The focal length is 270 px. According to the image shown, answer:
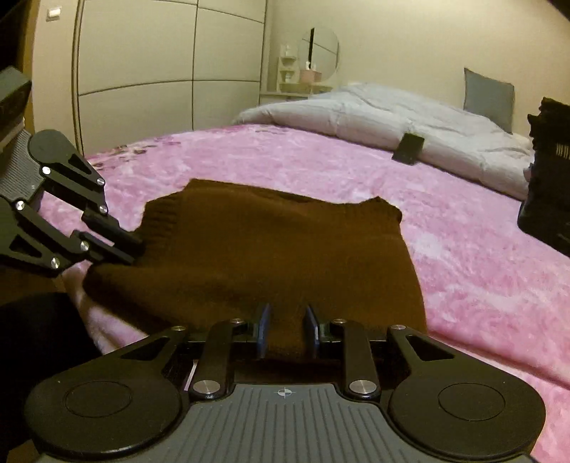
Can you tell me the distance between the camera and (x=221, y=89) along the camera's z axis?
1743 millimetres

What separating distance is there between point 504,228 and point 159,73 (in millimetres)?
1867

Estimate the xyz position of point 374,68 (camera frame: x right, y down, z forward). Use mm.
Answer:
(642, -1352, 1618)

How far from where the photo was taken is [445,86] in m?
1.410

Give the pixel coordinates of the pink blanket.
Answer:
(481, 256)

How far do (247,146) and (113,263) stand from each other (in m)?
0.579

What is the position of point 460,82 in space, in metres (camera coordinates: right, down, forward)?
(1.209, -1.170, 1.335)

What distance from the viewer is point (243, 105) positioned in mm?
1984

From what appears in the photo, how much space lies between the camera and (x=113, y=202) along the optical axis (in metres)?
0.339

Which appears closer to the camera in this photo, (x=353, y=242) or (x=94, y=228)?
(x=94, y=228)

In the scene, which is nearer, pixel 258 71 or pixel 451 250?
pixel 451 250

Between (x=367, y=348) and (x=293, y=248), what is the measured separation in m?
0.151

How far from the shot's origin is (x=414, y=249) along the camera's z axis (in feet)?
1.098

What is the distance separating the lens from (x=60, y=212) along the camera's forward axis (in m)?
0.301

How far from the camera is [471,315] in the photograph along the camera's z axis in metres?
0.225

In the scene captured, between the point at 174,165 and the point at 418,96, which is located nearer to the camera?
the point at 174,165

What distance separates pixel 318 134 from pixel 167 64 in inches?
47.91

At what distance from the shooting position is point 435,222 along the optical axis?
0.422m

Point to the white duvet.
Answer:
[410,118]
